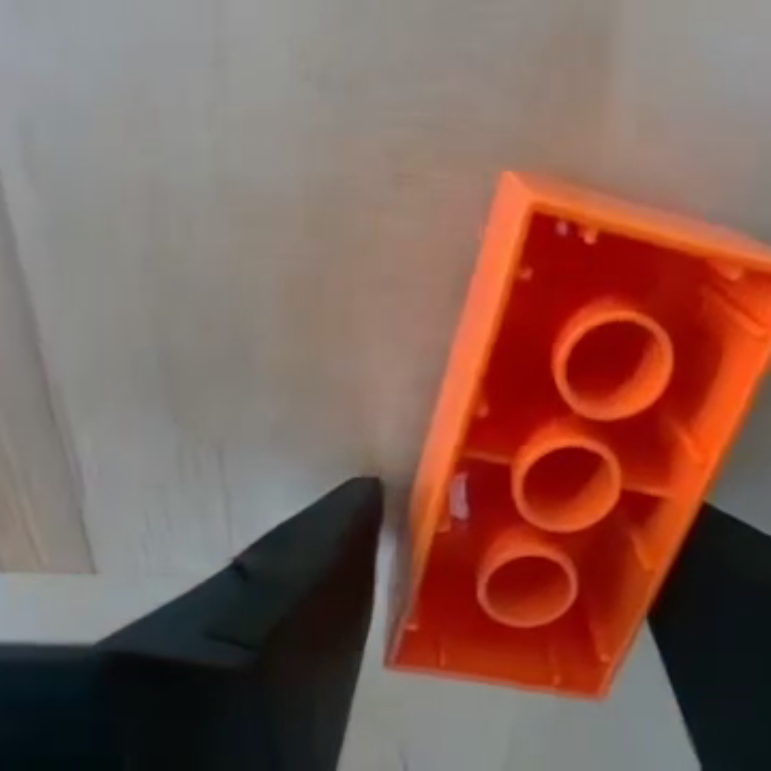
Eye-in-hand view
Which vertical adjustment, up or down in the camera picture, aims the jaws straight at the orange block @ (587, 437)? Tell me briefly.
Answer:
Should be up.
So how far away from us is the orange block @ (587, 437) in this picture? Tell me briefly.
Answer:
77 mm.
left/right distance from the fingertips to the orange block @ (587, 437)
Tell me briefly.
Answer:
About 5 mm right.
